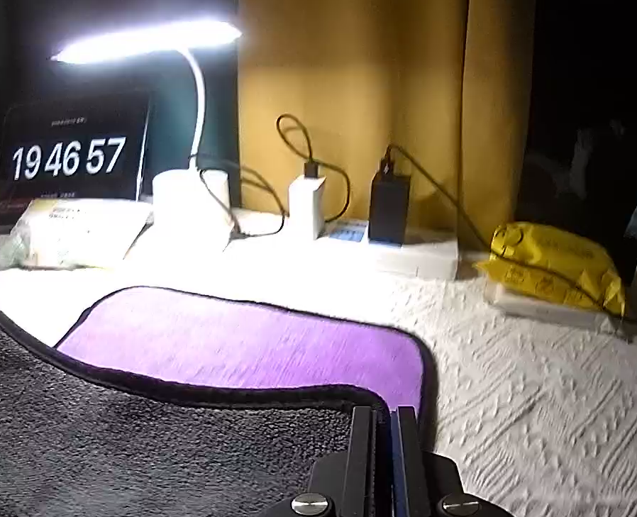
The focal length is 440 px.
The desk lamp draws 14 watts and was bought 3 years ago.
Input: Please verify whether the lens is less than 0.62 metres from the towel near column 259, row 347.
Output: yes
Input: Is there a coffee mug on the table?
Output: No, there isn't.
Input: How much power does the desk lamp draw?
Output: The desk lamp draws 14 watts.
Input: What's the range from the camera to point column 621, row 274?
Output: 0.429 metres
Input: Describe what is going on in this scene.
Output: A black gripper is at the edge of a two-toned grey and purple cloth with dark trim, lying on a white covered surface. Behind it are a lit white lamp, a screen showing the time, a power strip with chargers plugged in, and a yellow pack. A mustard-yellow curtain hangs at the back.
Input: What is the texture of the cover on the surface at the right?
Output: It has a raised pattern of diagonal and zigzag lines.
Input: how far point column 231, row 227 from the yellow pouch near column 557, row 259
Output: 0.357 metres
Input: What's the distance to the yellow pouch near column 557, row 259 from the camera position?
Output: 0.345 metres
